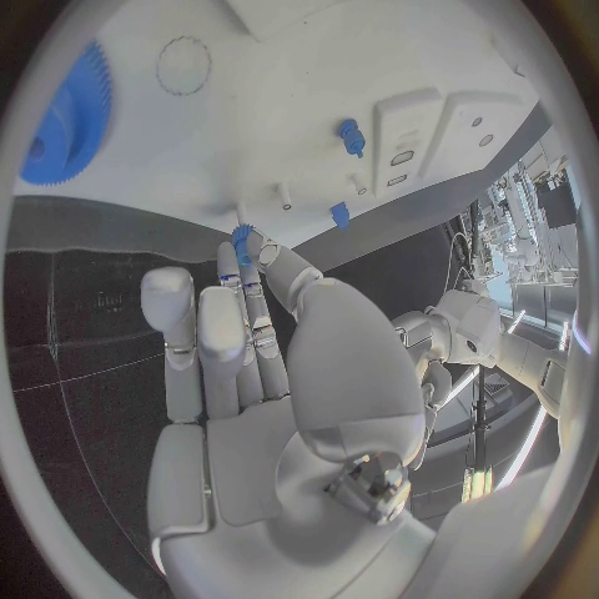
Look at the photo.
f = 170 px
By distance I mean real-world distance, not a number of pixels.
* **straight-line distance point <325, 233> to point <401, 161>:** 0.169 m.
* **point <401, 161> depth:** 0.121 m.
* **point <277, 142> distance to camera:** 0.092 m.
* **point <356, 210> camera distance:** 0.225 m.
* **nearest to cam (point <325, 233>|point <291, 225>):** Point <291, 225>.
